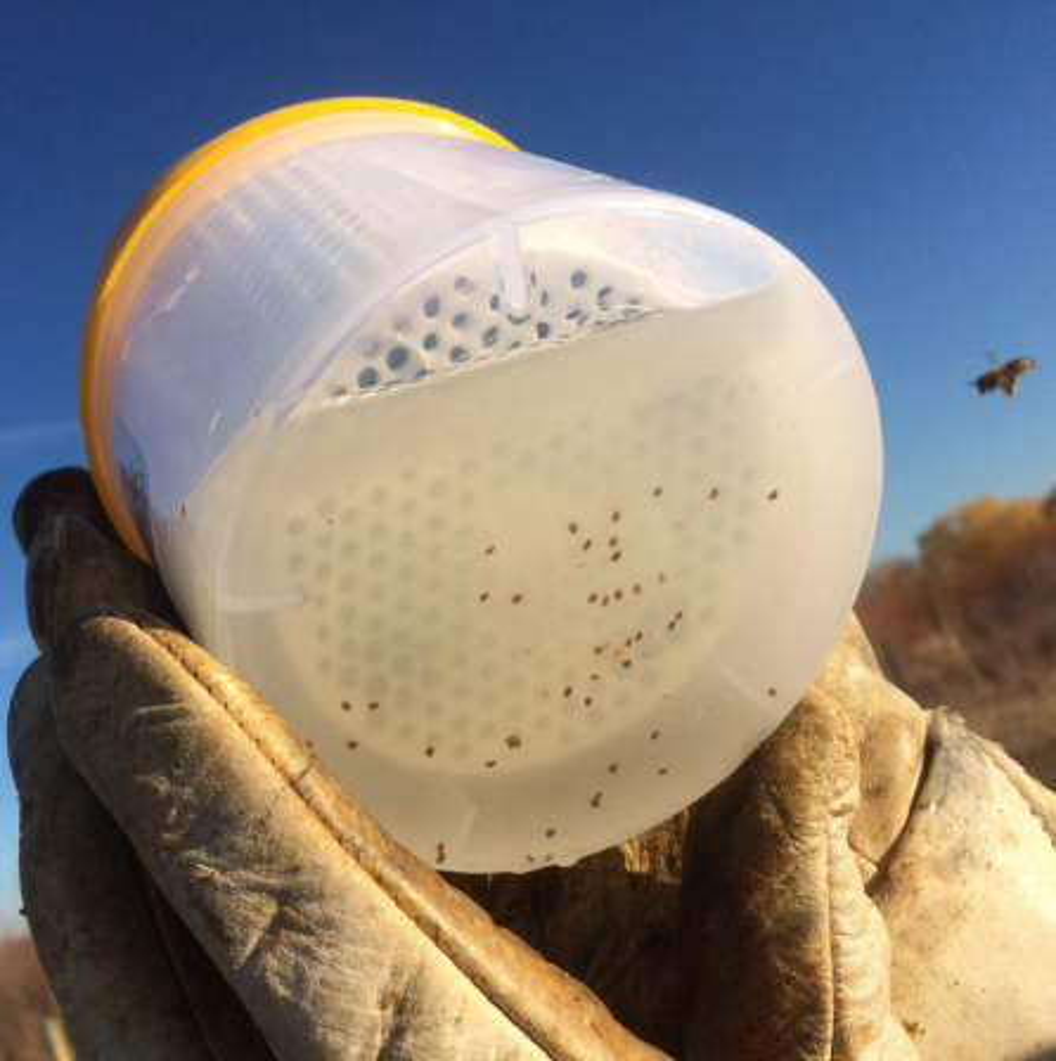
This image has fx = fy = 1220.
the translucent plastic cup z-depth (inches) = 7
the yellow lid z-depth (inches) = 8
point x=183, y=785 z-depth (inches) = 7
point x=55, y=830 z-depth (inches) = 7
